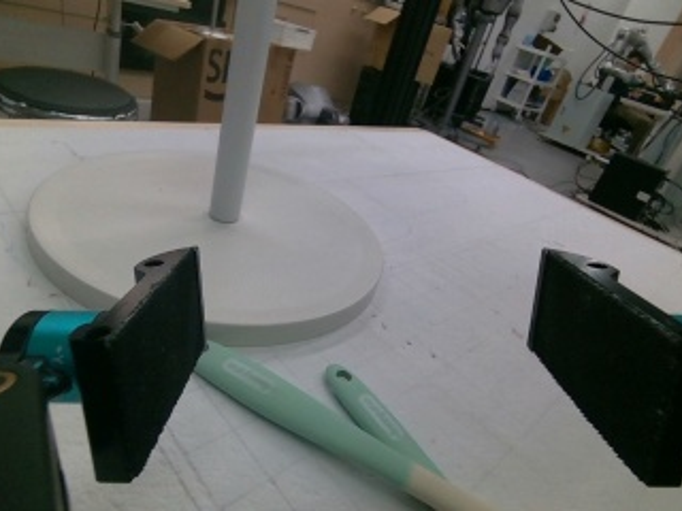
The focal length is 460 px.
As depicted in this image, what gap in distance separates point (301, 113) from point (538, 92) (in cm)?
290.4

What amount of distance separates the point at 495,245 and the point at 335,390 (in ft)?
0.829

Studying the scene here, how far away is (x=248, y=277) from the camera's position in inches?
9.48

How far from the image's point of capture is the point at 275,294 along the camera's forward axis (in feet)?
0.772

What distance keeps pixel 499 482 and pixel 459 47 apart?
3.742m

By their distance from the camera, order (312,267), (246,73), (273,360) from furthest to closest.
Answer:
1. (312,267)
2. (246,73)
3. (273,360)

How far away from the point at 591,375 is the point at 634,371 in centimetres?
1.2

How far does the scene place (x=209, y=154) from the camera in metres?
0.371

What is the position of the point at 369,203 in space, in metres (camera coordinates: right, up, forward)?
(0.024, 0.046, 0.406)

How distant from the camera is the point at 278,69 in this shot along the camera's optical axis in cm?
190.9

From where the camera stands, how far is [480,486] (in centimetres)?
18.4

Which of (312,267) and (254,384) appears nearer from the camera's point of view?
(254,384)

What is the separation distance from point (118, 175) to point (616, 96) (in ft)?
14.449

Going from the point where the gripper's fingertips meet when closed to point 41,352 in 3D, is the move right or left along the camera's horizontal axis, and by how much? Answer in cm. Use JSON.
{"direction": "left", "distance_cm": 5.2}

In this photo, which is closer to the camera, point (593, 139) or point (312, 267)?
point (312, 267)

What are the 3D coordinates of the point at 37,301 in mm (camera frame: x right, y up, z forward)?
(-135, -20, 199)

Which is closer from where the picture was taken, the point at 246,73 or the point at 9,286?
the point at 9,286

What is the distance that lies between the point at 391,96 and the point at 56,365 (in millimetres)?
1968

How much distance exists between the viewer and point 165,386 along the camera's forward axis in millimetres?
79

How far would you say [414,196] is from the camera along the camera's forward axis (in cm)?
45.3

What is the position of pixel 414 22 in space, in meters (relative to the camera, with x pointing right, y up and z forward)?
(0.274, 0.878, 1.742)

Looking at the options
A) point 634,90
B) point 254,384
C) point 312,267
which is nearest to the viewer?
point 254,384

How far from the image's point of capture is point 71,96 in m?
1.039

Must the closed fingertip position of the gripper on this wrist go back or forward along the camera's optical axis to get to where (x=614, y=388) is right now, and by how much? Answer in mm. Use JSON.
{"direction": "back", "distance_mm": 33}

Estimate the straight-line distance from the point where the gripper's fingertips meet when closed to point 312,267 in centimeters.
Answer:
15.6

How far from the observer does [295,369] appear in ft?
0.688

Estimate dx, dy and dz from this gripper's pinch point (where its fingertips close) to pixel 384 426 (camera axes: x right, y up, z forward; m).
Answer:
(0.012, -0.062, 0.072)
